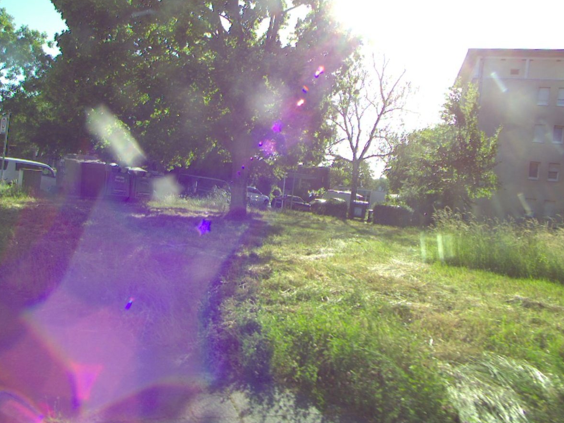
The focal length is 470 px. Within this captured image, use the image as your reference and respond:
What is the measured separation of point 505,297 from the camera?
7.26 meters

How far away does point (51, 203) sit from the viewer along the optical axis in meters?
13.8

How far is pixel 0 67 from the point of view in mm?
28808

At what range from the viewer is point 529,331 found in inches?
215

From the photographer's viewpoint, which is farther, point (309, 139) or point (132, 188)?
point (132, 188)

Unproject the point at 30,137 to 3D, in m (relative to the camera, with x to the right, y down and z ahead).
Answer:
(-16.58, -4.66, 29.20)

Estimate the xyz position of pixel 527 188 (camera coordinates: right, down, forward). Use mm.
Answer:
(17926, -1702, 37516)

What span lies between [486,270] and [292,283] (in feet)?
19.3

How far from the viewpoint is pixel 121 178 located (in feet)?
64.2

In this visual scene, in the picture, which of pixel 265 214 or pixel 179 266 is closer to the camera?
pixel 179 266

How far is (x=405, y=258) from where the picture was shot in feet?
38.2

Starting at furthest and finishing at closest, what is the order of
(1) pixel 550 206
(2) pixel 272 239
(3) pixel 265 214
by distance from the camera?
(1) pixel 550 206 → (3) pixel 265 214 → (2) pixel 272 239

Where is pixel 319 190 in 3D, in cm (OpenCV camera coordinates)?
(460, -257, 6131)

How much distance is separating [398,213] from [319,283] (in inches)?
1075

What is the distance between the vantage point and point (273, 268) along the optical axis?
7011 millimetres

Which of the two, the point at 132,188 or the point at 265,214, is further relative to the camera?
the point at 265,214

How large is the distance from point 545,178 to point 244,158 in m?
29.6

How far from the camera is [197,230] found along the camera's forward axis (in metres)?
11.5

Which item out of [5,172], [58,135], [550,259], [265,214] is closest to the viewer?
[550,259]

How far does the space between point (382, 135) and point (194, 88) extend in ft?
85.1

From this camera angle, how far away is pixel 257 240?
11459 mm

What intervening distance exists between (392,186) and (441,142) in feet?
99.1

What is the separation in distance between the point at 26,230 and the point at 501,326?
7580 mm
